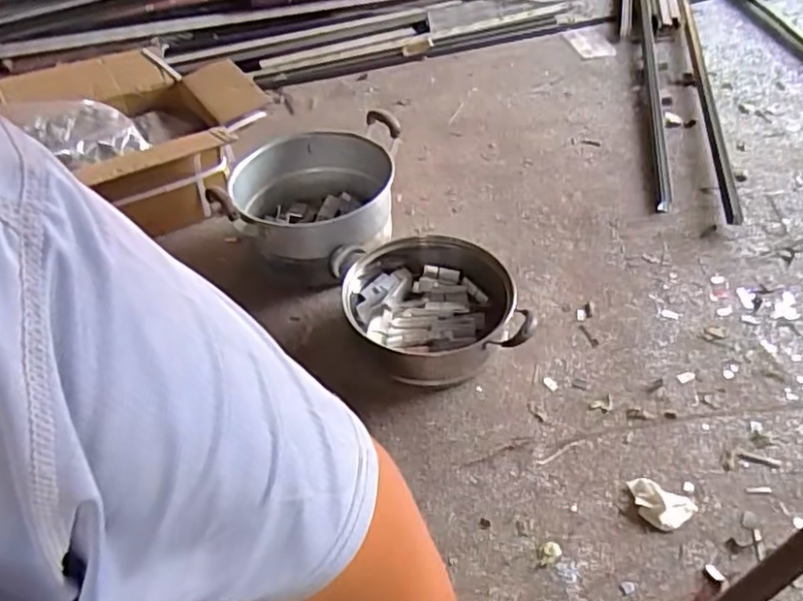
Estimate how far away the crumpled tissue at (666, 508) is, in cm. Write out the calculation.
Endpoints: (625, 484), (692, 516)
Real size ≈ 9.7 cm
Size in the image = √((692 - 625)² + (516 - 484)²) = 74 px
Focal length ≈ 650 px
Depth = focal length · real size / size in the image = 650 · 9.7 / 74 = 85.2 cm
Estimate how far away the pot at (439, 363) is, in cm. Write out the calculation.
Endpoints: (387, 242), (477, 375)
Real size ≈ 26.4 cm
Size in the image = √((477 - 387)² + (375 - 242)²) = 161 px
Depth = focal length · real size / size in the image = 650 · 26.4 / 161 = 106.6 cm
